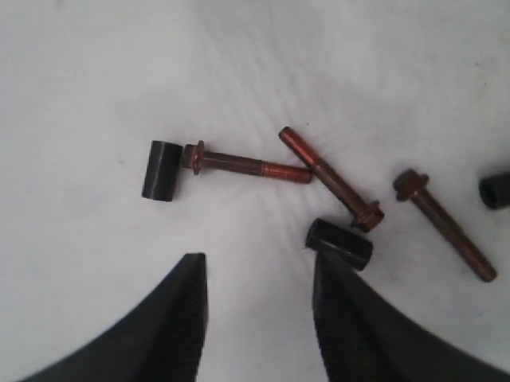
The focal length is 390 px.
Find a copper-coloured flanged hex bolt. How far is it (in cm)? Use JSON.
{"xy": [409, 185], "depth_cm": 21.7}
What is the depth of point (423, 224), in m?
0.224
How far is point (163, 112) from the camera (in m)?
0.234
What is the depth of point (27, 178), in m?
0.239
